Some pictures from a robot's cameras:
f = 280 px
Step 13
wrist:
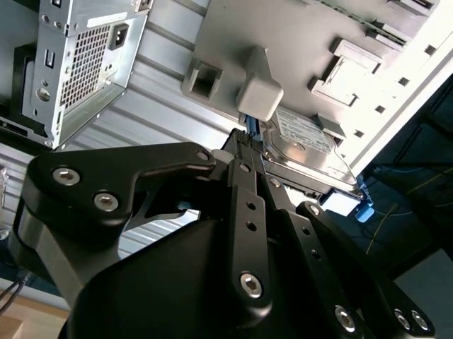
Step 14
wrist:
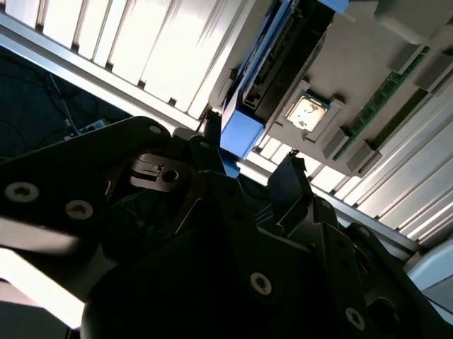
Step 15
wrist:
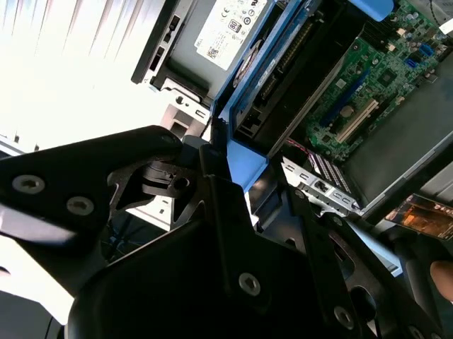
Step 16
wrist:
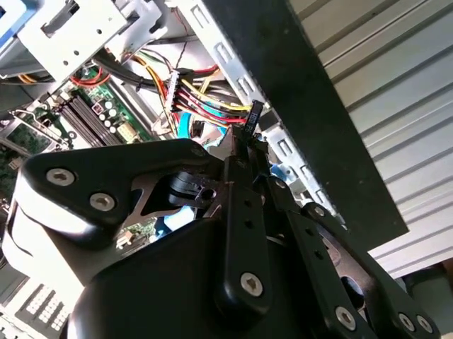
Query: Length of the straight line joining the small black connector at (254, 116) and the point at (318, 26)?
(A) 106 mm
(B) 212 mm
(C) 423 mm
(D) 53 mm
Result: B
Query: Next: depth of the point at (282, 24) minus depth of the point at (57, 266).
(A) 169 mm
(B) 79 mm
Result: B
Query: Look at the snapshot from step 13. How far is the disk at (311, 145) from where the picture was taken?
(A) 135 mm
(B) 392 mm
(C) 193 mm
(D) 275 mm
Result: D
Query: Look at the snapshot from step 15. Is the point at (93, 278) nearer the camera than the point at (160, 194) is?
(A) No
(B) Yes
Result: B
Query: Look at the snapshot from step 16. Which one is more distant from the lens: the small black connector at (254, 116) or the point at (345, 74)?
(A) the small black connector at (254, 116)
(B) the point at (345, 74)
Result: B
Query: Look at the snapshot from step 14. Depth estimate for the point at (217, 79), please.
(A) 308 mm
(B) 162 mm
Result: A
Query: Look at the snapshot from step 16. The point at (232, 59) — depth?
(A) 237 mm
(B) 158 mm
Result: B
